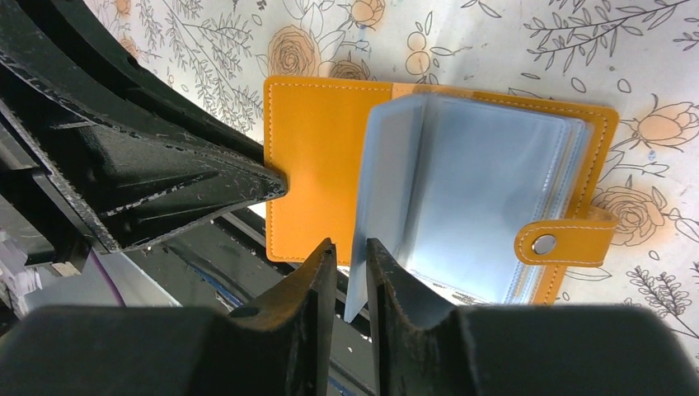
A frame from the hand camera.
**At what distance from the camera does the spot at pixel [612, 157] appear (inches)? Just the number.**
5.8

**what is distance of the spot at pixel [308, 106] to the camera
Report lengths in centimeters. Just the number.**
16.1

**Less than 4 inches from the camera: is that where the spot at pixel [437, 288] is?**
no

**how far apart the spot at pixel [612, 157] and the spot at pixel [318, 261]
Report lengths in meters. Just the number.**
0.129

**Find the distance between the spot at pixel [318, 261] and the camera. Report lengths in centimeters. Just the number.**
11.5

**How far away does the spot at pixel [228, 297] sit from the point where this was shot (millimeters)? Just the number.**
312

